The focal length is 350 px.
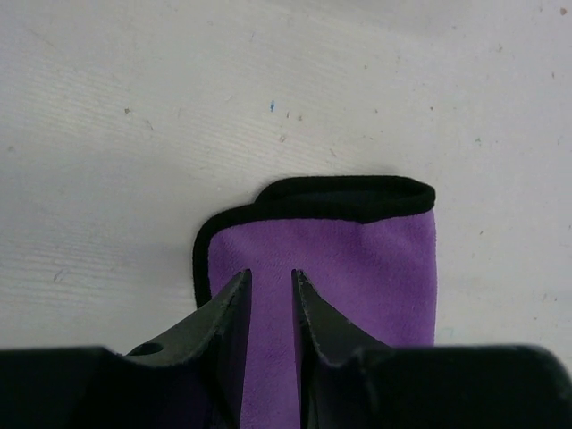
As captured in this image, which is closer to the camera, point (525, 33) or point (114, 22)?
point (114, 22)

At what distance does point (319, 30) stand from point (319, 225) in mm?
117

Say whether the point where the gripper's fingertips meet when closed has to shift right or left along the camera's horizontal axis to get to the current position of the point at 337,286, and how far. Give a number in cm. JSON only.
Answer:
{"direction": "right", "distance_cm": 3.8}

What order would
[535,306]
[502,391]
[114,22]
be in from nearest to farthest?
1. [502,391]
2. [114,22]
3. [535,306]

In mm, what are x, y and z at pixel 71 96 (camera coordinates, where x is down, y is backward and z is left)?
(-59, -169, 108)

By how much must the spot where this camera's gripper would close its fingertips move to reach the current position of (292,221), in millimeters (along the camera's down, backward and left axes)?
(-22, -64, -9)

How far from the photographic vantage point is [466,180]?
0.257 m

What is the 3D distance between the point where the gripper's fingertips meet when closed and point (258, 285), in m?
0.067

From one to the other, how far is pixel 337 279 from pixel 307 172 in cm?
7.2

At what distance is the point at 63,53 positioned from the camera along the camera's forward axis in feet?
0.543

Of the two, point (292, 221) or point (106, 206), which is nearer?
point (106, 206)

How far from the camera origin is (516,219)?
0.915 ft

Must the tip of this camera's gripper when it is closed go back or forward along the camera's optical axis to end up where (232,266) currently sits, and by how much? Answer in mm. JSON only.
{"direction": "forward", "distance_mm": 56}

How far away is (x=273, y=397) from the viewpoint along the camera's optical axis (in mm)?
225

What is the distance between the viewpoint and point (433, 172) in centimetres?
24.6

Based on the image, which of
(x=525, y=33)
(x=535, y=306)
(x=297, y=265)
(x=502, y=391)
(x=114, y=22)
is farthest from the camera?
(x=535, y=306)

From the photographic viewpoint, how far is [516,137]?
0.877 ft

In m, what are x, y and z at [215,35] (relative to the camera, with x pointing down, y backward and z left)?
(-0.098, -0.187, 0.041)

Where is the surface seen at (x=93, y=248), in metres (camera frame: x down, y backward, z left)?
(0.016, -0.181, 0.104)

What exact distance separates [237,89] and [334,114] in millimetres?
61

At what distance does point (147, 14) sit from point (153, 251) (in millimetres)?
123

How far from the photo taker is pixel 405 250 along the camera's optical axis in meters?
0.235

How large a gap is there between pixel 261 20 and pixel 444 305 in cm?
23.4

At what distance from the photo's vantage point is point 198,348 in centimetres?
7.2

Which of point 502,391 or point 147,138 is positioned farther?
point 147,138

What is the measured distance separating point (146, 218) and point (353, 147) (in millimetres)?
131

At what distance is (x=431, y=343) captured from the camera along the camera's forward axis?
256mm
